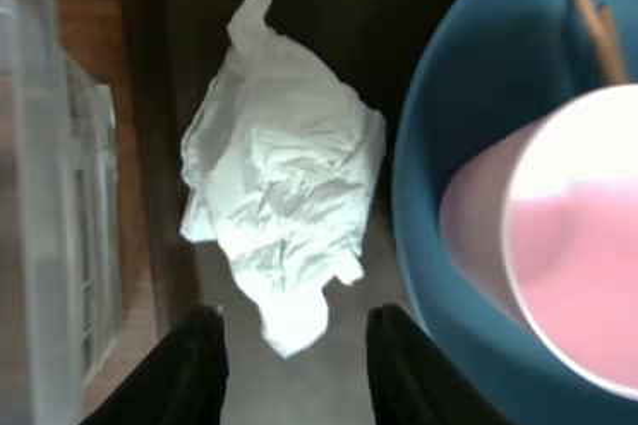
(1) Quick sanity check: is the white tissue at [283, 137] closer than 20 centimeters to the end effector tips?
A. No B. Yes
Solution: B. Yes
